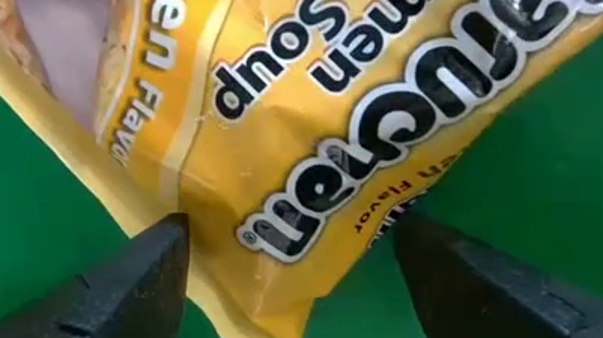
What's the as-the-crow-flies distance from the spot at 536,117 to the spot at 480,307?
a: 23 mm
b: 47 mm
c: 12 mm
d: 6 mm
b

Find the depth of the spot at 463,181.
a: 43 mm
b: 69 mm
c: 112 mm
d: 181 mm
c

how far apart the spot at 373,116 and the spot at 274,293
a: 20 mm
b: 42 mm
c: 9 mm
b

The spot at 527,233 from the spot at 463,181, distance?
17 mm.

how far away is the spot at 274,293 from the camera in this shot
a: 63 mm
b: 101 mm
b

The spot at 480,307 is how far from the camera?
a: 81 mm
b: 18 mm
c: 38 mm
a

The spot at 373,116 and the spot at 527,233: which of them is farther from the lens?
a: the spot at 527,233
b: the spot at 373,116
a

